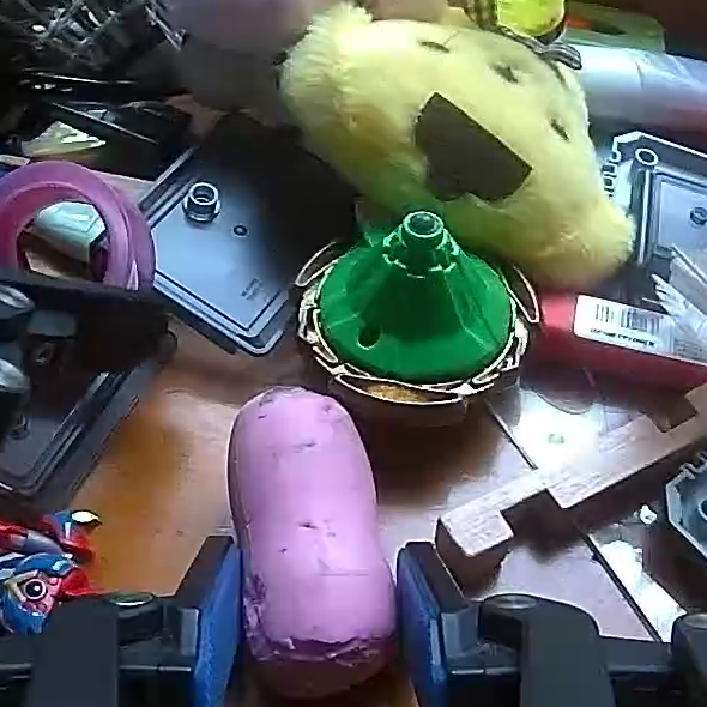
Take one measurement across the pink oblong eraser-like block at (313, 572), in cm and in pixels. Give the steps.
Real size ≈ 5.8 cm
Endpoints: (293, 388), (328, 696)
Size in the image = √((328 − 293)² + (696 − 388)²) = 310 px
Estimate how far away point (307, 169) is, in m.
0.235
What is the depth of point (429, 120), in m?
0.196
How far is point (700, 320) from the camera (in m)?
0.167
